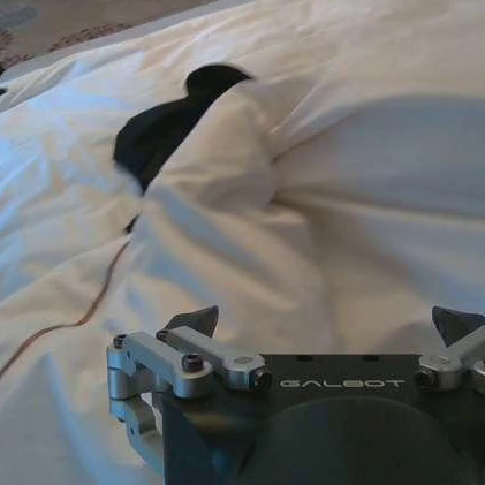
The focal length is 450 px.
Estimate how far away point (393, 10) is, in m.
0.991
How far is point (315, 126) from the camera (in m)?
0.393
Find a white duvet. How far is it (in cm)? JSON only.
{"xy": [452, 136], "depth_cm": 34.5}
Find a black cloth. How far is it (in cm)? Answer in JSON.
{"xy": [154, 133], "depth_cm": 66.0}
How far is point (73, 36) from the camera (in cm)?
234.5
